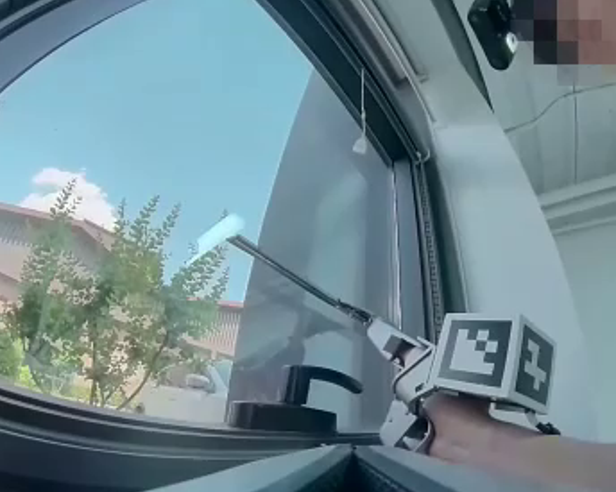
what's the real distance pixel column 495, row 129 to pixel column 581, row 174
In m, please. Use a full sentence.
In the real scene, pixel column 495, row 129 and pixel column 581, row 174 are separated by 1.834 metres, point to point.
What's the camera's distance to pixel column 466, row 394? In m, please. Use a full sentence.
Pixel column 466, row 394 lies at roughly 0.164 metres from the camera.
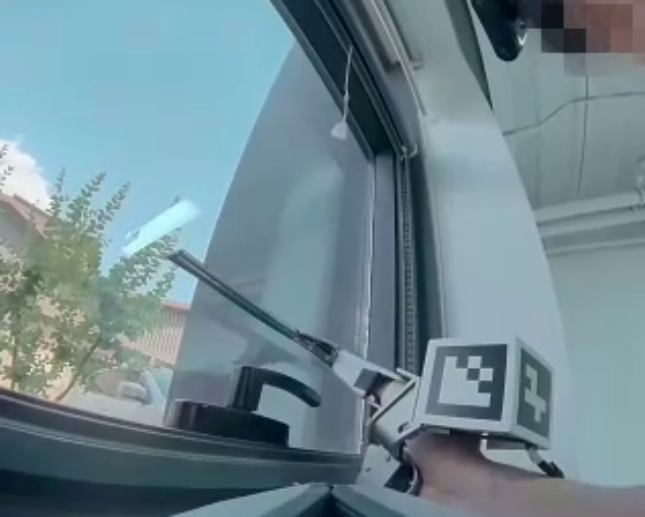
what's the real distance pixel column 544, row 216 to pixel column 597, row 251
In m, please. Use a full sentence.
In the real scene, pixel column 544, row 216 and pixel column 597, row 251 are separated by 0.719 metres, point to point.
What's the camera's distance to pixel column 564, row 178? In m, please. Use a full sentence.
Pixel column 564, row 178 lies at roughly 1.892 metres from the camera.
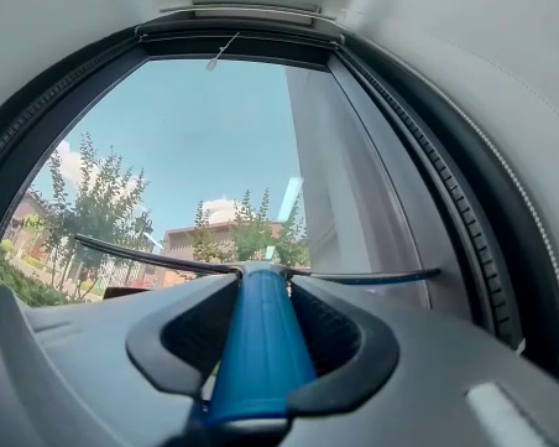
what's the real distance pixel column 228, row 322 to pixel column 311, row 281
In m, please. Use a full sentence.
In the real scene, pixel column 228, row 322 and pixel column 311, row 281 are separated by 0.049 metres, point to point.
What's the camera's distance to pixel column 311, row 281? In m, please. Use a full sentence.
Pixel column 311, row 281 lies at roughly 0.096 metres from the camera.
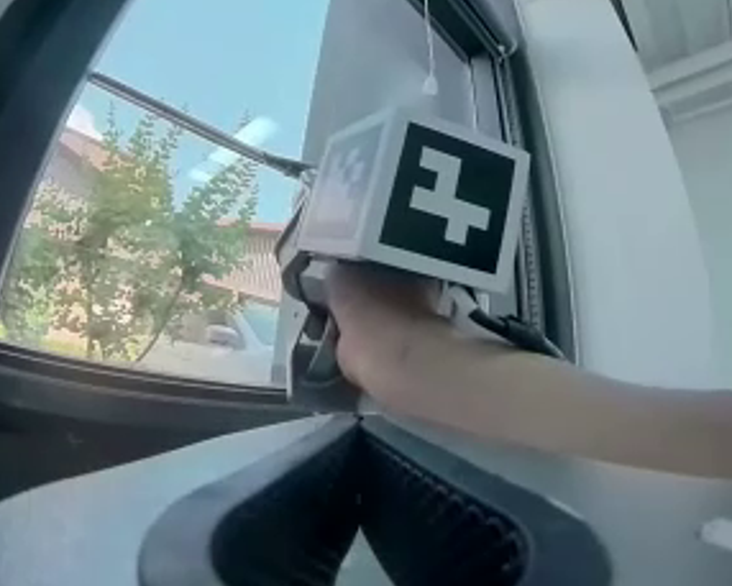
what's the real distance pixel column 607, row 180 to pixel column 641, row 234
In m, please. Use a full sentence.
In the real scene, pixel column 607, row 180 and pixel column 641, row 234 are separated by 0.122 metres, point to point.
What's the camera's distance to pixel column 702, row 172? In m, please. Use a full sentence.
Pixel column 702, row 172 lies at roughly 1.686 metres from the camera.
